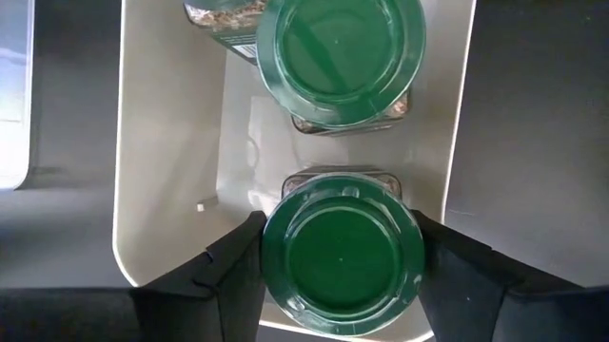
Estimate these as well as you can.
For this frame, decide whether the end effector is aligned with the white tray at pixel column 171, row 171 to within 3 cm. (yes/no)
no
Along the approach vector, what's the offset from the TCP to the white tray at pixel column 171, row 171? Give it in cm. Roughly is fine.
About 5 cm, forward only.
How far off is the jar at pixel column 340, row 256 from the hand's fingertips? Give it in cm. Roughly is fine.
Approximately 3 cm.
